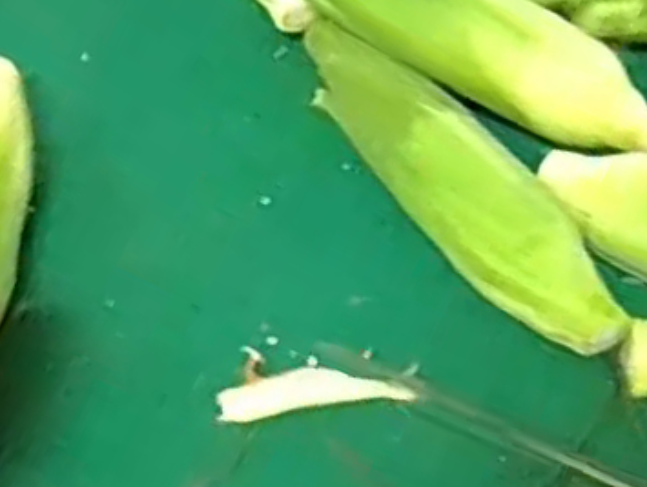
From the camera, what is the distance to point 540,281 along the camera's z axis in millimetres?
536

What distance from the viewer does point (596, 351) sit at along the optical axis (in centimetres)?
53.8

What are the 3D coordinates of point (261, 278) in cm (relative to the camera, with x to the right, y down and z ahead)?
(-3.1, 1.8, 59.5)

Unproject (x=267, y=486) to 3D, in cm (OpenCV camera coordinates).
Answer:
(-2.6, 11.2, 53.3)

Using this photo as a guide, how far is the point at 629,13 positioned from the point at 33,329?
1.163 ft

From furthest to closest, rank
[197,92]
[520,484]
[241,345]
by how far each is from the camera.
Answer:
[197,92]
[241,345]
[520,484]

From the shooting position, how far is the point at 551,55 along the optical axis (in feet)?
1.932

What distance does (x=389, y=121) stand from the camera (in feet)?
1.968

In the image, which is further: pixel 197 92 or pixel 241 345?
pixel 197 92

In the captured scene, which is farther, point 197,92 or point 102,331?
point 197,92

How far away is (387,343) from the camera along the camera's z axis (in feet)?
1.855

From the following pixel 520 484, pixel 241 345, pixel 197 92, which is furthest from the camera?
pixel 197 92

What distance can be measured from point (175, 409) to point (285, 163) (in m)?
0.150

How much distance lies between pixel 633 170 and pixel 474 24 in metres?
0.113

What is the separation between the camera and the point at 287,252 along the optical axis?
601mm

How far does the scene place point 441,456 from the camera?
0.532 metres

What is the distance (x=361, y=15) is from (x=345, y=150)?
7.3 centimetres

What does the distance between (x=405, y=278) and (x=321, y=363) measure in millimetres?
62

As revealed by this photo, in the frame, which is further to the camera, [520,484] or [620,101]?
[620,101]

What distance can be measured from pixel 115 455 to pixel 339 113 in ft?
0.707

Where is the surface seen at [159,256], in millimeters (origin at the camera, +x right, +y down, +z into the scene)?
(-84, 7, 607)

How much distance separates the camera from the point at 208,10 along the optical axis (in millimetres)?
687

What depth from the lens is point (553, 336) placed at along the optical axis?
1.769 ft
